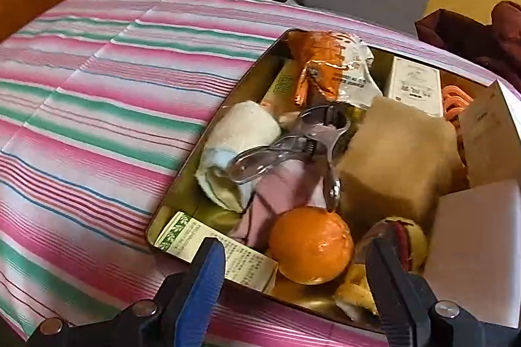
Input: Were this image turned on its side counterclockwise, would the orange at column 310, row 246 be shown below or above the tan sponge block at column 393, row 168?
Output: Below
Input: Were the photo reflected across its horizontal midline, where would the gold metal tray at column 167, row 218 end up, left or right?
Output: Left
Input: In a frame centered on the tan sponge block at column 393, row 168 with image x pointing right, is the x coordinate of the orange at column 310, row 246 negative or positive?
Output: Negative
